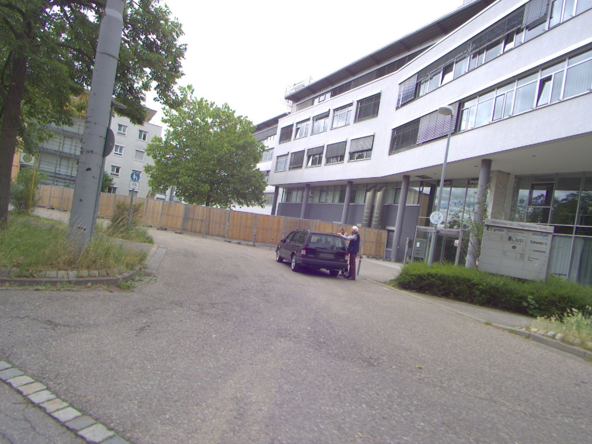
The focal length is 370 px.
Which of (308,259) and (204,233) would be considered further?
(204,233)

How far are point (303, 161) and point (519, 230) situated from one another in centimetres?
3108

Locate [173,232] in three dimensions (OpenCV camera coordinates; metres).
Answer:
(-9.34, 0.76, 27.63)

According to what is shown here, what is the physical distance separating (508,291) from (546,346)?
4192 mm

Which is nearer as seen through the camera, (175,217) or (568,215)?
(568,215)

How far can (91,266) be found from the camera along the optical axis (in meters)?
6.93

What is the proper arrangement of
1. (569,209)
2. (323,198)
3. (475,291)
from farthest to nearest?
(323,198) > (569,209) > (475,291)

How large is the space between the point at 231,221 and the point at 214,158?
11.8 m

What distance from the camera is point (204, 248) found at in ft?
56.7

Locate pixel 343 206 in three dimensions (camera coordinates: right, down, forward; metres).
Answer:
(4.68, -1.44, 36.22)

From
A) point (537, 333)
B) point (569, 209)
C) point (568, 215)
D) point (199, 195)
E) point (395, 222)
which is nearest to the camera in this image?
point (537, 333)

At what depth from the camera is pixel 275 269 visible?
41.3 ft

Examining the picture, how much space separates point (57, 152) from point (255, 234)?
36325 mm

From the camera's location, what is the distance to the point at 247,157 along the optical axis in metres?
37.0

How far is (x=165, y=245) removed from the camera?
15.9 meters

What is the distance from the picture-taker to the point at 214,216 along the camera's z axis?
85.6 feet

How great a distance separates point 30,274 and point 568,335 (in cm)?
946

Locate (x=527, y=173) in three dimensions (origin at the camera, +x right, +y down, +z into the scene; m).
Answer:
(13.45, -2.69, 21.54)

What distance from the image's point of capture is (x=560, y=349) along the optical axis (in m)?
6.29

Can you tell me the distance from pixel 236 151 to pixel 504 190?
24014mm

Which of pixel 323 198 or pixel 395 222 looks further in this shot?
pixel 323 198

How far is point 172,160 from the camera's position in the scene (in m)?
39.1

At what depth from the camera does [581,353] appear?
5.97 meters
